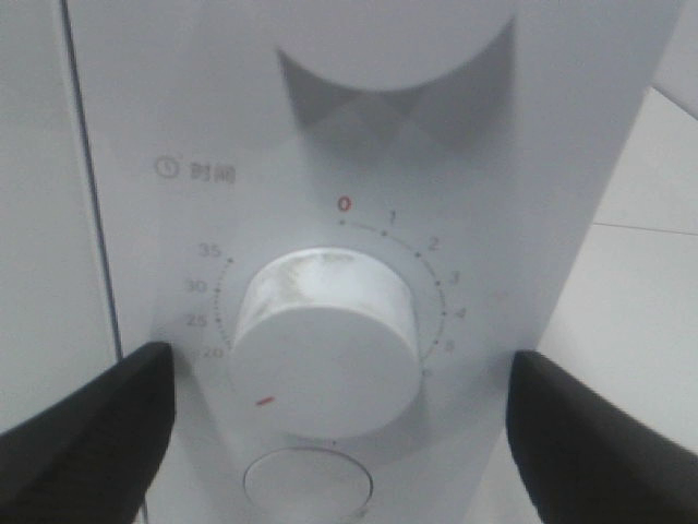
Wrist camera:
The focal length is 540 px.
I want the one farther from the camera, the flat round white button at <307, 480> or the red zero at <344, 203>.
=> flat round white button
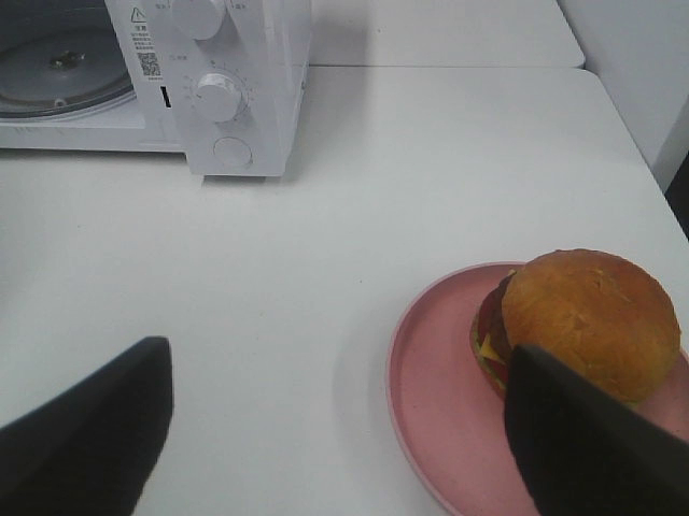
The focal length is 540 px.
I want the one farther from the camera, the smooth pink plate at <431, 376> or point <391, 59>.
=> point <391, 59>
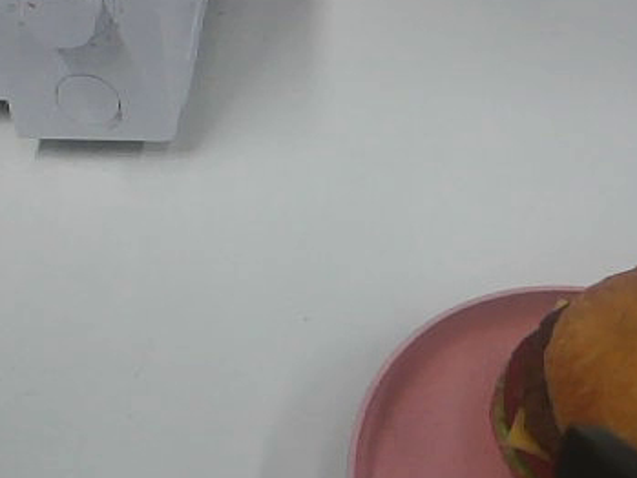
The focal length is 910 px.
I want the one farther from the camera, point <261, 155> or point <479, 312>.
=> point <261, 155>
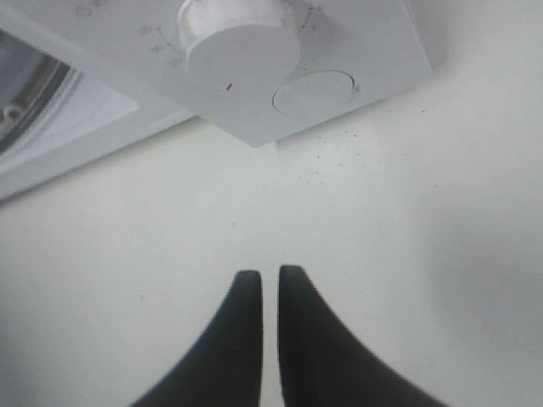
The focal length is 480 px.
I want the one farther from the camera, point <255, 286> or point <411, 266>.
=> point <411, 266>
